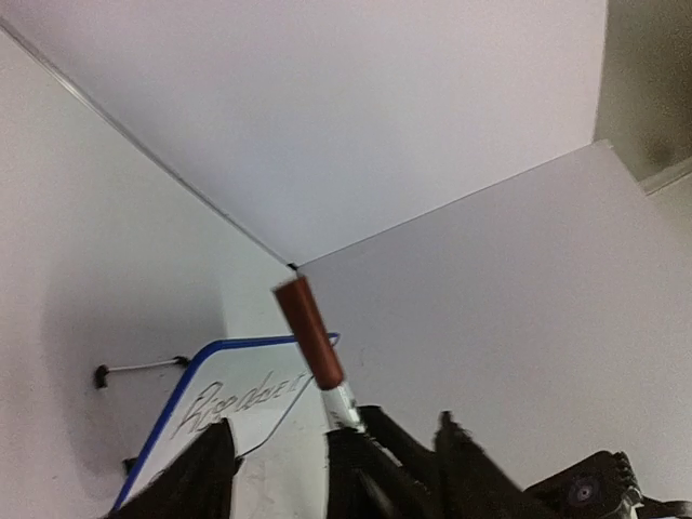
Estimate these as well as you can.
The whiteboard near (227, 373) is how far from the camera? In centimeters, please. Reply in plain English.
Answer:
It's 25.9 centimetres away.
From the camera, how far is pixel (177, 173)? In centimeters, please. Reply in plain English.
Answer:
It's roughly 64.8 centimetres from the lens.
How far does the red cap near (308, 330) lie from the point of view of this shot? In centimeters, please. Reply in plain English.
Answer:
Around 12.0 centimetres.
